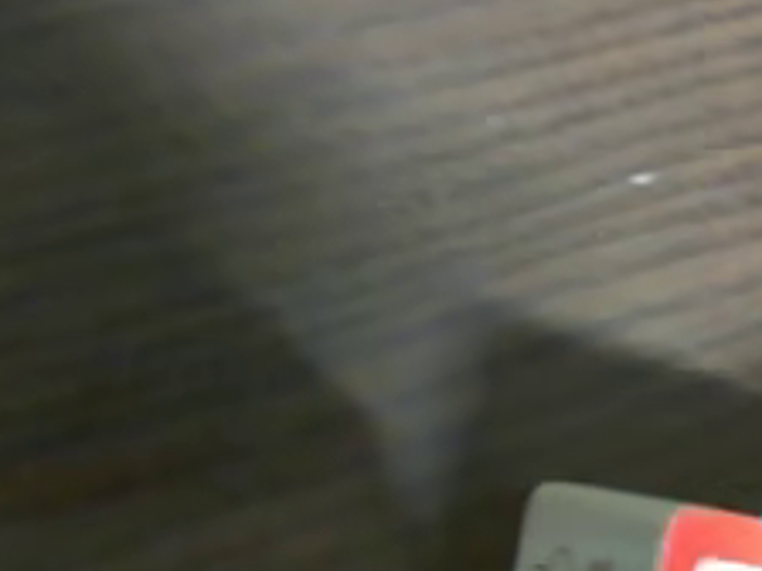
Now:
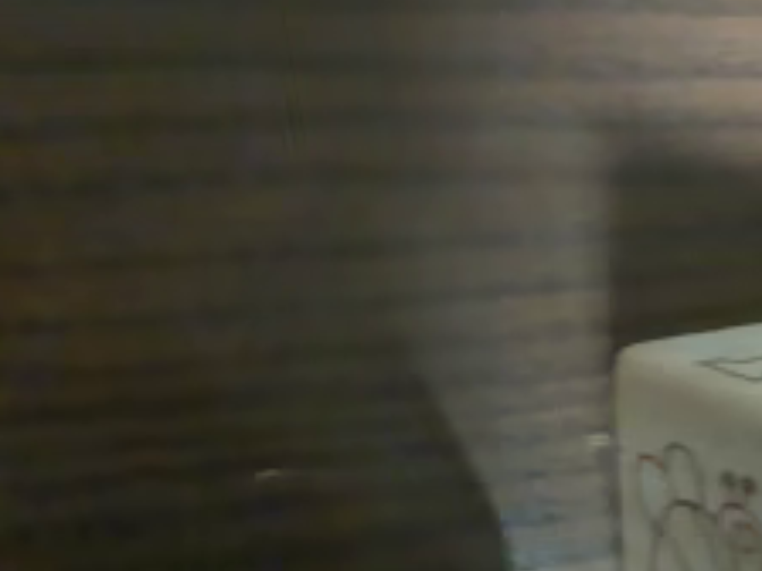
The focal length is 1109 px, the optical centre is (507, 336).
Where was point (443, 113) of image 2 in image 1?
[415, 482]
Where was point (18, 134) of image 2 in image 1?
out of view
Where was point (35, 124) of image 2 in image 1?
out of view
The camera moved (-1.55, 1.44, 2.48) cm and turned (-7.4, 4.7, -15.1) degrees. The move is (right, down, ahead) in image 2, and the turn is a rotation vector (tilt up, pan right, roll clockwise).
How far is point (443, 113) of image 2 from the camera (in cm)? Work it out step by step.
In image 1: (415, 482)
Lens distortion: small
Without the rotation = (415, 482) rotated by (7.4, -4.7, 15.1) degrees = (308, 299)
Shift in y = 299 - 113 = 186 px
Pixels from centre = 299 - 336 = -37 px
Depth = (focal length * move down - pixels from centre * move ahead) / shift = (1109 * 1.44 - (-37) * 2.48) / 186 = (1596.96 - (-91.76)) / 186 = 1688.72 / 186 = 9.1 cm
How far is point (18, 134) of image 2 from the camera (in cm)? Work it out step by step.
In image 1: out of view, so can't triangulate
Depth: about 7.7 cm
